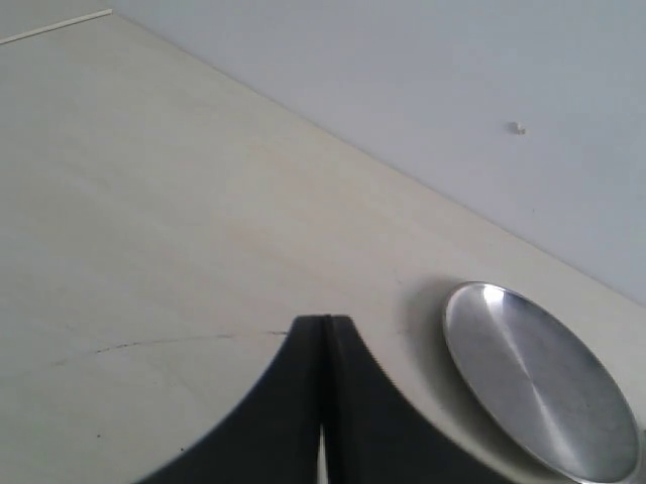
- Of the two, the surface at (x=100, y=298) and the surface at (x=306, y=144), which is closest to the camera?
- It's the surface at (x=100, y=298).
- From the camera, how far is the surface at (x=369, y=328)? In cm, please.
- I'd estimate 40 cm.
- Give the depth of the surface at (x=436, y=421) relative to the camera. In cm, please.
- It's roughly 36 cm from the lens.
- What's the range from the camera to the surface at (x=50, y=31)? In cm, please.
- Looks like 54 cm.
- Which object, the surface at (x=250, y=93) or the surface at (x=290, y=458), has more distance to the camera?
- The surface at (x=250, y=93) sits farther back.
